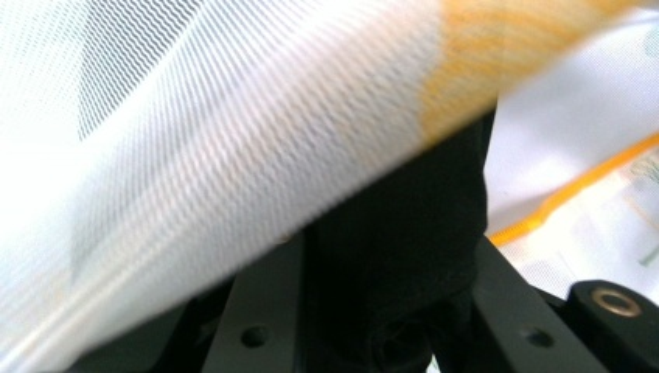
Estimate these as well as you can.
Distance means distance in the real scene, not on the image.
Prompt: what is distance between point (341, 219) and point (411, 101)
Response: My estimate is 2.7 cm.

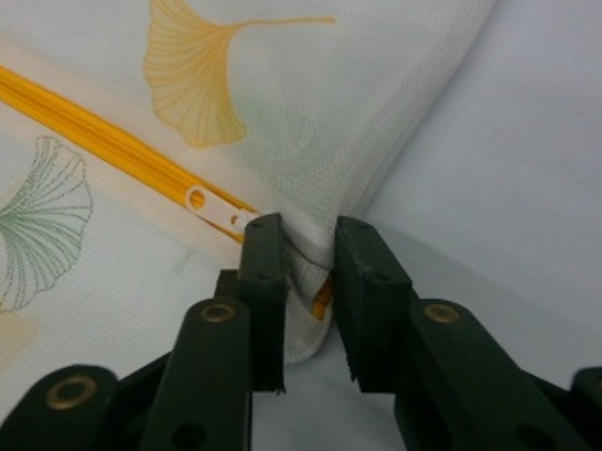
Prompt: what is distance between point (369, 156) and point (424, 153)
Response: My estimate is 2.6 cm.

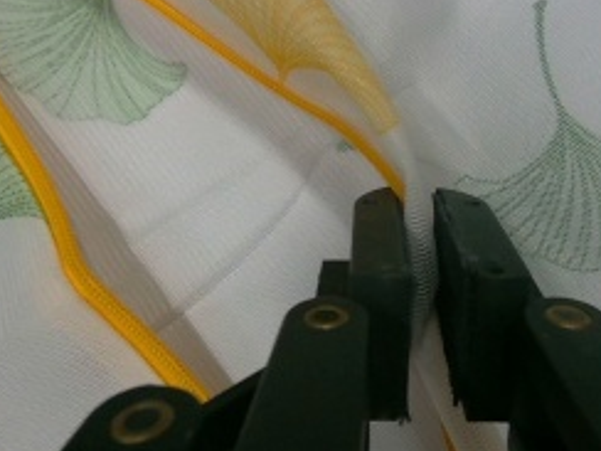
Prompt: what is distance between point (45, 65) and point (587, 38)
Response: My estimate is 13.8 cm.

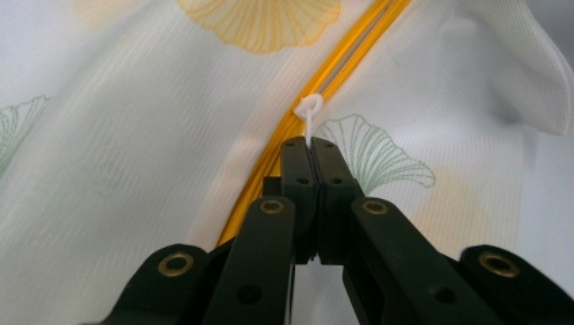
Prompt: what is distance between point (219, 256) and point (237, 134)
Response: My estimate is 5.7 cm.

